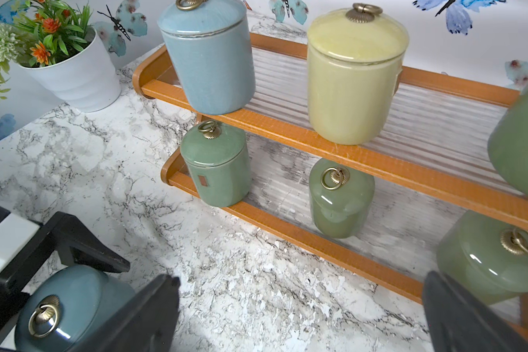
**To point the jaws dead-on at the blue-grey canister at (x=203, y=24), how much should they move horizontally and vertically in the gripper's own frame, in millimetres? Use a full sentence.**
Pointing the fingers straight at the blue-grey canister at (x=203, y=24) calls for a shift of 77 millimetres left and 72 millimetres up.

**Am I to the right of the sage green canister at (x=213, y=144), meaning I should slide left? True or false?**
true

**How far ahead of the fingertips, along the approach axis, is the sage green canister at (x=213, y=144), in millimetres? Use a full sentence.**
The fingertips would draw level with the sage green canister at (x=213, y=144) after a forward move of 212 millimetres.

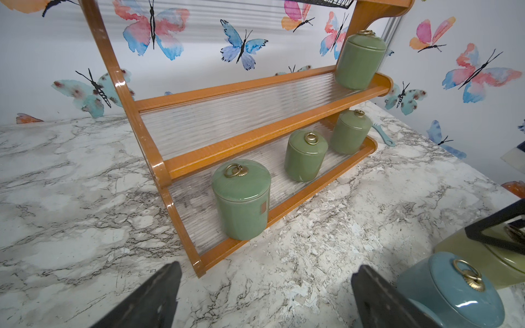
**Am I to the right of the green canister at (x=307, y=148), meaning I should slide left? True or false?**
false

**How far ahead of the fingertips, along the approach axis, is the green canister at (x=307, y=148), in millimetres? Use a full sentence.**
The fingertips would draw level with the green canister at (x=307, y=148) after a forward move of 242 millimetres.

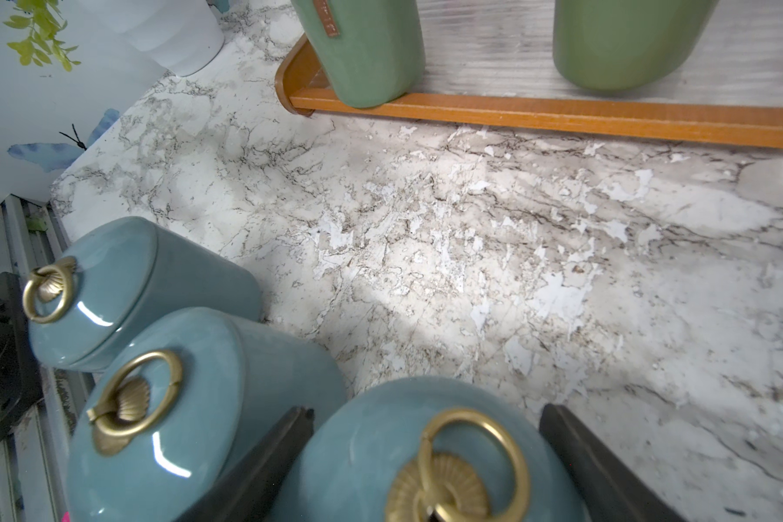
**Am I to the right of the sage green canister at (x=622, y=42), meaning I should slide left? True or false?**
false

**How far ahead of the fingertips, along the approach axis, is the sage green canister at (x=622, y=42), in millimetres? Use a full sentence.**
The fingertips would draw level with the sage green canister at (x=622, y=42) after a forward move of 111 millimetres.

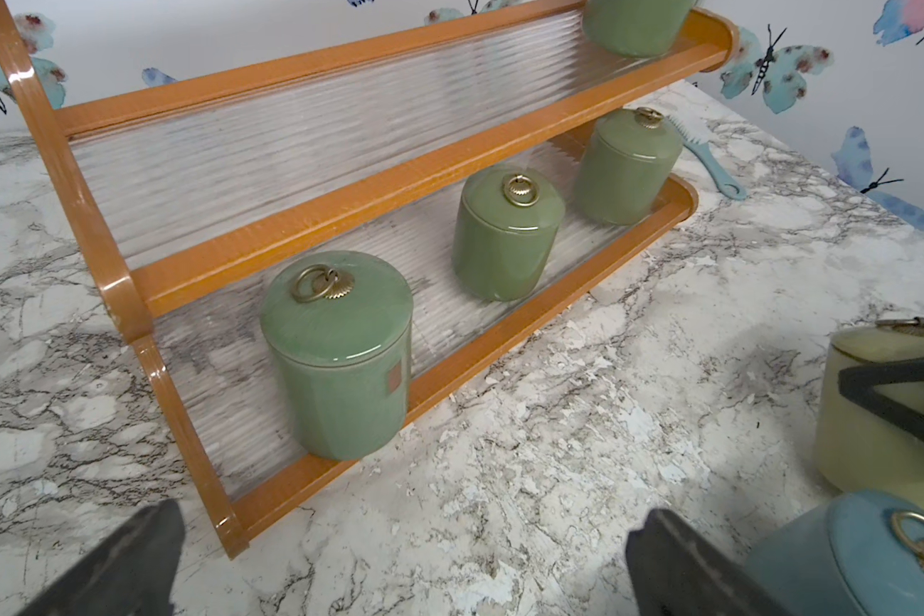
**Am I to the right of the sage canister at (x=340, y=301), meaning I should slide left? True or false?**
true

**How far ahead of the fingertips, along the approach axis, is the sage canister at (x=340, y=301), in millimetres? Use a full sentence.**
The fingertips would draw level with the sage canister at (x=340, y=301) after a forward move of 141 millimetres.

